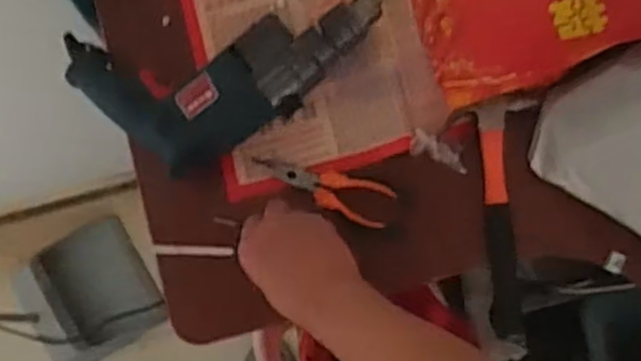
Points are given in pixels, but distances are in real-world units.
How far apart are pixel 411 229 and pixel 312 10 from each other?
249 mm

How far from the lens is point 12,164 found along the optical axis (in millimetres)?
1678

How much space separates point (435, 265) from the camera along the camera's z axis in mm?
756

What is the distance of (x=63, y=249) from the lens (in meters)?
1.568

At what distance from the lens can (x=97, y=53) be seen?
2.662 ft

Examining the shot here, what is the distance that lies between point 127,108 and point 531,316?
0.822 metres

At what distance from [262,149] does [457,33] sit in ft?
0.762

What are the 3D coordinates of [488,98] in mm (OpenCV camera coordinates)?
(162, -77, 718)

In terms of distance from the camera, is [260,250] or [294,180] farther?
[294,180]

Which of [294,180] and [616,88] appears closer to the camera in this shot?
[616,88]

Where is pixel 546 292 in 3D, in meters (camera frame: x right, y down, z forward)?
(0.402, 0.199, 1.306)

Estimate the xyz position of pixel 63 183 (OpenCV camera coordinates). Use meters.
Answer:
(-0.552, 0.011, 1.720)

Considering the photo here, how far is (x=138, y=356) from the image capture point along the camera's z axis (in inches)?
61.15

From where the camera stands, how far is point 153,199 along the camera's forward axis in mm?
790

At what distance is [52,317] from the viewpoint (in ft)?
5.076

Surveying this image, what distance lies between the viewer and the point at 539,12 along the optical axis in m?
0.763

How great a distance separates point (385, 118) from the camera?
75.8 centimetres

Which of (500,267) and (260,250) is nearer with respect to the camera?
(260,250)

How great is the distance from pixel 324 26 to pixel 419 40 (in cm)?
10.1

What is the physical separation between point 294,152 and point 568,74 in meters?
0.280
